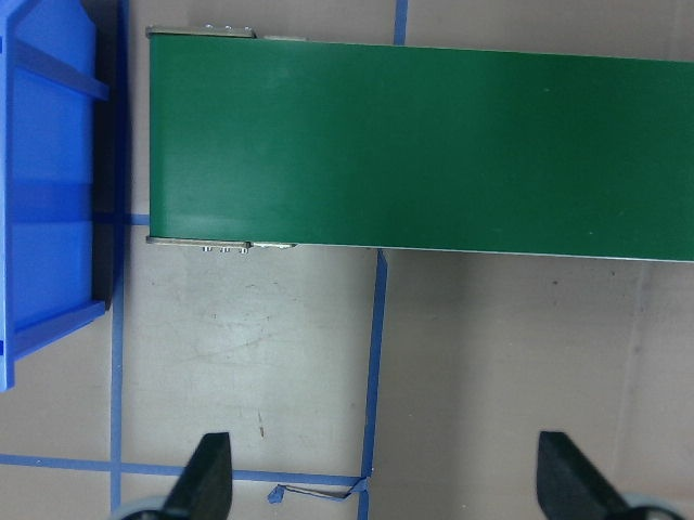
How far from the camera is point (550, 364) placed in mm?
474

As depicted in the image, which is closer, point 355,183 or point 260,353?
point 355,183

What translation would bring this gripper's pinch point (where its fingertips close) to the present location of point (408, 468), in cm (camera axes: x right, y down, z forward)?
(4.4, 14.2, 32.4)

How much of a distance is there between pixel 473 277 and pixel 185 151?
270mm

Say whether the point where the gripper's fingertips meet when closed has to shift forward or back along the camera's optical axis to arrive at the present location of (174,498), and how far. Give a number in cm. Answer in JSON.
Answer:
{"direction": "back", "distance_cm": 4.9}

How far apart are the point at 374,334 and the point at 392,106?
0.676 ft

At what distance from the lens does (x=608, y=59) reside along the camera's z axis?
0.374 metres

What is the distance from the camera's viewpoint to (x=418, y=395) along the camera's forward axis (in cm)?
47.6

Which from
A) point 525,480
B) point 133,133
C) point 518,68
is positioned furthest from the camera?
point 525,480

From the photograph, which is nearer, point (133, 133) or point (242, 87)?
point (242, 87)

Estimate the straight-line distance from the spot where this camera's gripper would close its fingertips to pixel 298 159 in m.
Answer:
0.264

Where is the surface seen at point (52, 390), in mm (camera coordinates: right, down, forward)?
(-280, 121, 473)

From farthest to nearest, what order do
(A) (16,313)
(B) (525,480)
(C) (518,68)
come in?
(B) (525,480)
(C) (518,68)
(A) (16,313)

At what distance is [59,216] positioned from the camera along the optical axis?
1.294 ft

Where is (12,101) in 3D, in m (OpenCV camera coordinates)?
(-0.212, -0.101, 0.314)

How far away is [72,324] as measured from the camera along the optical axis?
40.5cm

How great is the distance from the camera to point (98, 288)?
462 mm

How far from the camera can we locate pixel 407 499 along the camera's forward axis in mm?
488

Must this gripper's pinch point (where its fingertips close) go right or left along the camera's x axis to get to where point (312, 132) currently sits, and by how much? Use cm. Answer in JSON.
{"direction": "left", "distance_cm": 4.0}

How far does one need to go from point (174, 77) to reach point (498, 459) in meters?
0.441

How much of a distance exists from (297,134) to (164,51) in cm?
11.4

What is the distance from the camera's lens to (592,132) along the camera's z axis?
15.00 inches

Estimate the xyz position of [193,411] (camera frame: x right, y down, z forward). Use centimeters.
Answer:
(-14.8, 14.1, 47.7)

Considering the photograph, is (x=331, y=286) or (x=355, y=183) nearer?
(x=355, y=183)

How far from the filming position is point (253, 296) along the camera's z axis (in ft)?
1.524

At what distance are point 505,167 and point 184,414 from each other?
0.363 m

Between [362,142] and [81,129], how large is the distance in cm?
23.6
